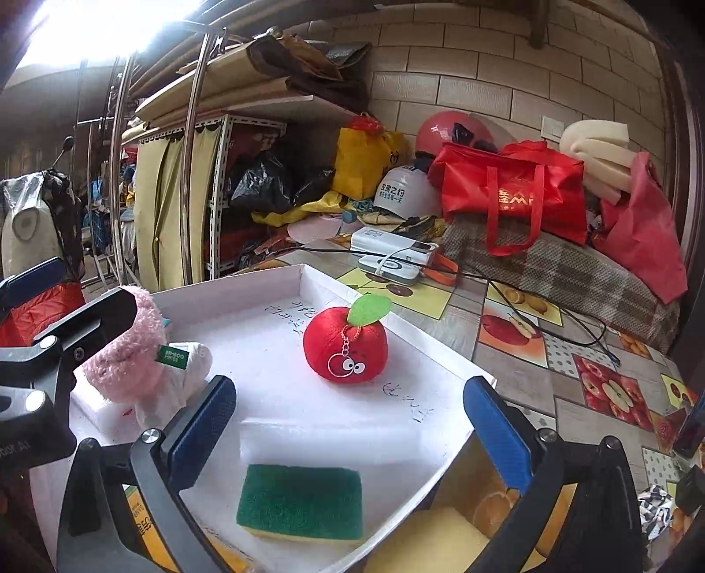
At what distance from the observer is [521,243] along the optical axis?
1.623 feet

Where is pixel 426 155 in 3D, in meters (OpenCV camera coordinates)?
(0.218, -0.404, 0.671)

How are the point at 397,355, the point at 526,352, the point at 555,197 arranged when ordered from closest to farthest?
the point at 397,355 < the point at 526,352 < the point at 555,197

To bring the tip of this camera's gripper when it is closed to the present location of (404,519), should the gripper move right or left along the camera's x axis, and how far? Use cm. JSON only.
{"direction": "right", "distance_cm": 2.3}

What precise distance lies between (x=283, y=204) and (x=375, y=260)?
51.4cm

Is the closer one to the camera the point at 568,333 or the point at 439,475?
the point at 439,475

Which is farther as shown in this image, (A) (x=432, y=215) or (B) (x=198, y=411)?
(A) (x=432, y=215)

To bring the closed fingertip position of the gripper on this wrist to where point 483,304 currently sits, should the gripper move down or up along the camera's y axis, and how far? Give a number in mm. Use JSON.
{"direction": "up", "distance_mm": 28}

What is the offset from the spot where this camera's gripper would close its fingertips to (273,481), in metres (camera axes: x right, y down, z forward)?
(-0.037, 0.049, -0.025)

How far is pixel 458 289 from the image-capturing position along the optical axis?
42.6cm

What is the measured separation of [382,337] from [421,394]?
0.06 m

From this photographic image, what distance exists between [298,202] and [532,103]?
890 mm

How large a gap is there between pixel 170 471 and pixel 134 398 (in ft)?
0.25

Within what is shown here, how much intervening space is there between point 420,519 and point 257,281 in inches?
10.30

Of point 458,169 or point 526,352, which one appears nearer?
point 526,352

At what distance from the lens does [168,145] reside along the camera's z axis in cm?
89.7

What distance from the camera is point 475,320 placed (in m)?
0.34

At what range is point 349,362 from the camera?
7.48 inches

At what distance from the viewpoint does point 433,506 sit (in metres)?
0.12

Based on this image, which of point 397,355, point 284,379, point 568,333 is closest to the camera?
point 284,379

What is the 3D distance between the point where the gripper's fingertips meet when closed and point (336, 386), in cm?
8.4

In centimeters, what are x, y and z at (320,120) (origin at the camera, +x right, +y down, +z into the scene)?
(-10.4, -65.1, 83.2)

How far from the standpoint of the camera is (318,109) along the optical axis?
0.65m

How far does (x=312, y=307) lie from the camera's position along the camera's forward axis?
0.31m

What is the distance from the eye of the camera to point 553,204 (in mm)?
428

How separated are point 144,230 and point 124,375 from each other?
155.2 centimetres

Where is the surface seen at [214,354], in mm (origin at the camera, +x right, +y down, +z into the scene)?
(-116, 48, 211)
